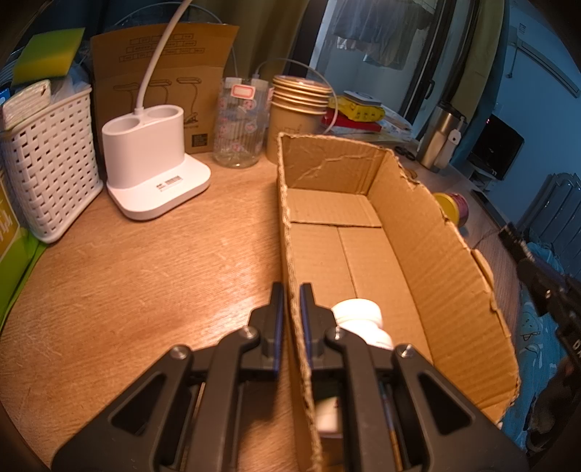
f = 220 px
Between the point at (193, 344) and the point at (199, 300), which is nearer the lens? point at (193, 344)
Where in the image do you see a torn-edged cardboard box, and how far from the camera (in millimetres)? (418, 247), 171 mm
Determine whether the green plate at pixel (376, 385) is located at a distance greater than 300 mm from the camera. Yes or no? Green plate not visible
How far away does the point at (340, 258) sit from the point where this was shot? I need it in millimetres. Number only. 188
